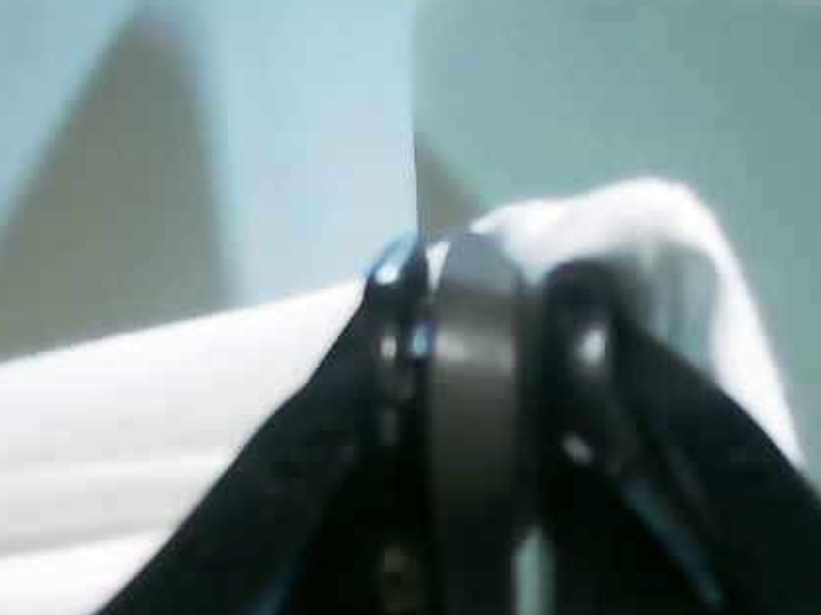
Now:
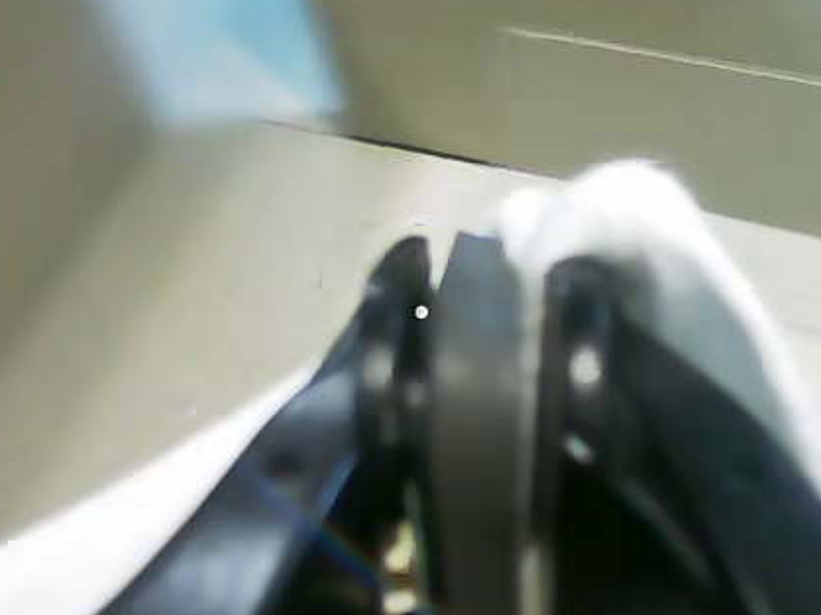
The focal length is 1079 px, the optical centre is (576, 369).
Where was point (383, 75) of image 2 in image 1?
hidden
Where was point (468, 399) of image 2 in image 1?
moved
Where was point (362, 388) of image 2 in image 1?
on the gripper
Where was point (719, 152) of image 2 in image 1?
out of view
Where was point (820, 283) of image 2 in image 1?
out of view
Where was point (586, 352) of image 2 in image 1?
on the gripper
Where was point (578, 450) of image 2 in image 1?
on the gripper
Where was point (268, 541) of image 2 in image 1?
on the gripper
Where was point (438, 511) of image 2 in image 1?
on the gripper
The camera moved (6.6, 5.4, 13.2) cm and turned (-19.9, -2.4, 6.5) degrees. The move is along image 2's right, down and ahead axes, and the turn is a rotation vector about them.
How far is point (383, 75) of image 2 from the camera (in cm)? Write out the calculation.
In image 1: hidden, so can't triangulate
Depth by eye ≈ 53.6 cm
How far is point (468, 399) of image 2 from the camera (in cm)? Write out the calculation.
In image 1: it moved, so can't triangulate
Depth by eye ≈ 9.7 cm
